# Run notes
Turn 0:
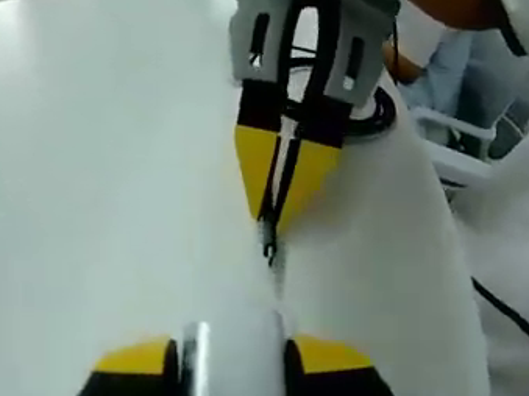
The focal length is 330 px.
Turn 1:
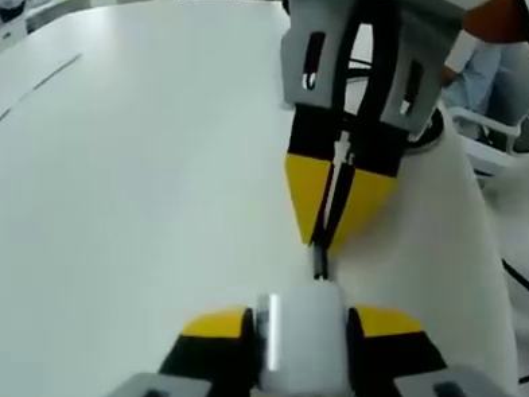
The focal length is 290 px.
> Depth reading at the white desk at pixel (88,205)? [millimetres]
171
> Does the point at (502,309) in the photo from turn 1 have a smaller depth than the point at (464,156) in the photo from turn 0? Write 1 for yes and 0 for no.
1
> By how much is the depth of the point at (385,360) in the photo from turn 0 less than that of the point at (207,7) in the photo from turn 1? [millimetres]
404
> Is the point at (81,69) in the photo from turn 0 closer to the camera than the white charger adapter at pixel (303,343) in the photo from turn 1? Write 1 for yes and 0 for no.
0
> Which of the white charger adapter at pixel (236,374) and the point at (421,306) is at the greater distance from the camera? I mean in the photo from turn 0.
point at (421,306)
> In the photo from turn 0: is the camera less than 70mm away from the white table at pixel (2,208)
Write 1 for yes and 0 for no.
0
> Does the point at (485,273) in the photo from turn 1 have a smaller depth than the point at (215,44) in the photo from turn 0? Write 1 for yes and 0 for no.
1
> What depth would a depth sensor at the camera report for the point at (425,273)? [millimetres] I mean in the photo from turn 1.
143
